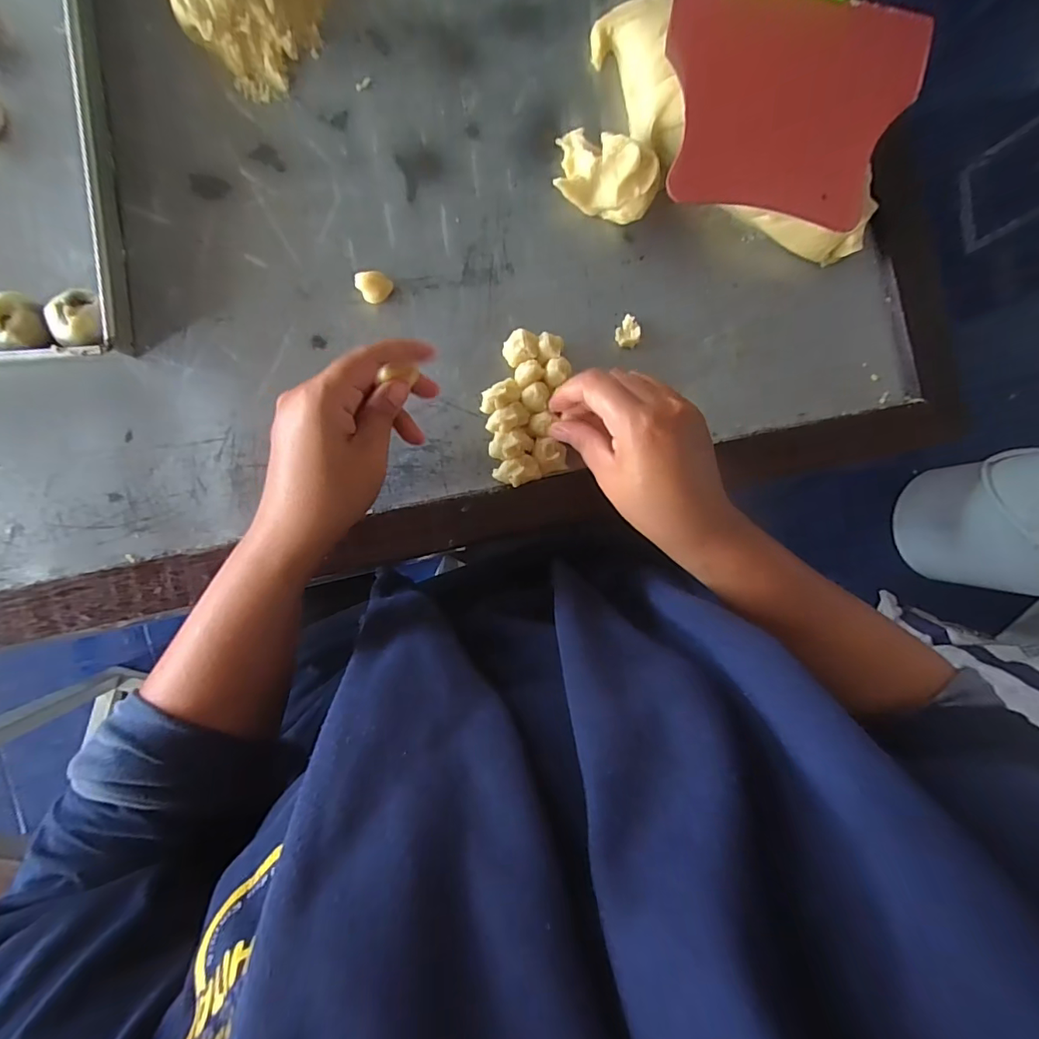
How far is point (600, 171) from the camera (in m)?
0.36
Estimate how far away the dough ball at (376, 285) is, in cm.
36.0
